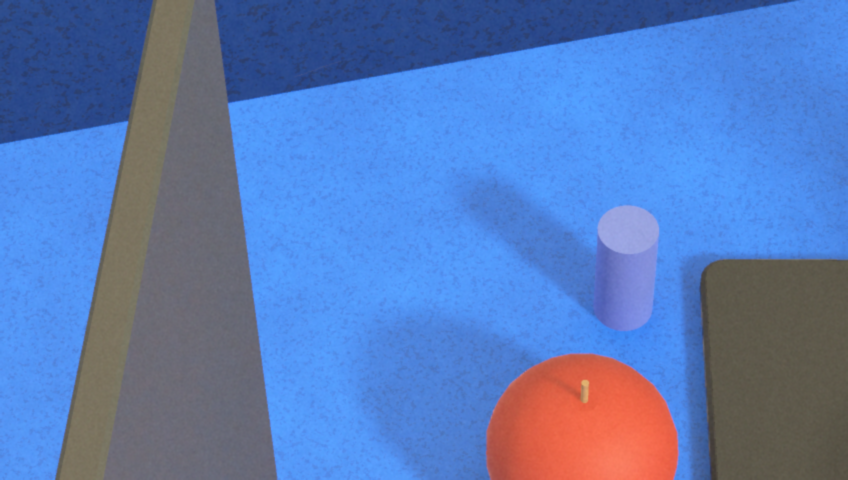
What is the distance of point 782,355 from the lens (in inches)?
35.27

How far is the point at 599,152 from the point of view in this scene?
967mm

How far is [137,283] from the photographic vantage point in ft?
1.410

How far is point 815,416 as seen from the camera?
0.879 metres

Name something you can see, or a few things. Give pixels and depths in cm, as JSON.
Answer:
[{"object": "cylinder", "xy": [625, 267], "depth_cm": 88.3}]

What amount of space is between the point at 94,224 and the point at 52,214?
0.058 feet

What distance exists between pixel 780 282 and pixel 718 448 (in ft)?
0.256

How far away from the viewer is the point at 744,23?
3.302 feet

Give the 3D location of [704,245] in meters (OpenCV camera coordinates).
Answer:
(0.107, 0.002, 0.938)

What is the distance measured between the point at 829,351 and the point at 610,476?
0.124 metres

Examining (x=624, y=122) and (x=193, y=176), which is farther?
(x=624, y=122)

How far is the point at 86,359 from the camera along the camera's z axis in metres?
0.420

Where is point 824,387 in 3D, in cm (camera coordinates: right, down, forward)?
(14.5, 5.3, 88.7)

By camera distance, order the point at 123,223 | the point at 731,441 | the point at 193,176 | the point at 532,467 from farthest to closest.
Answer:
the point at 731,441 → the point at 532,467 → the point at 193,176 → the point at 123,223

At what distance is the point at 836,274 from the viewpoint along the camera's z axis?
91.8 cm

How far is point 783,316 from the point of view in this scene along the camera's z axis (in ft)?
2.974

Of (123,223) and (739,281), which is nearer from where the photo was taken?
(123,223)

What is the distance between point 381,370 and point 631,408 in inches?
4.68
